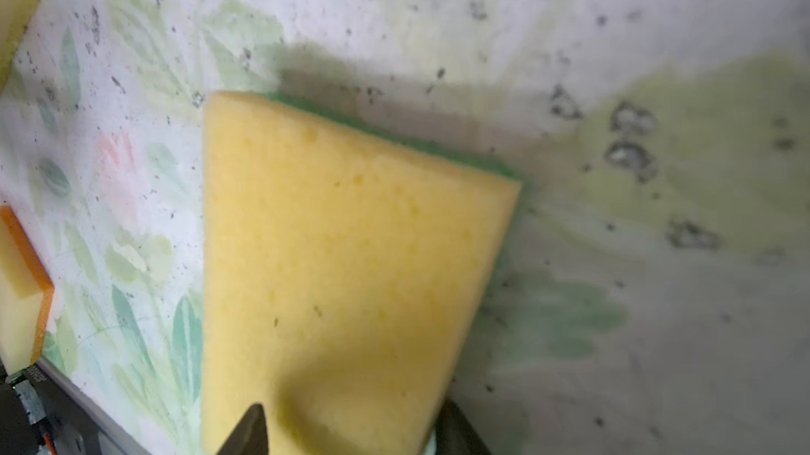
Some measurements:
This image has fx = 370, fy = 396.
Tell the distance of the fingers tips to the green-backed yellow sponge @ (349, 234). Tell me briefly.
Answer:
Something like 0.05 meters.
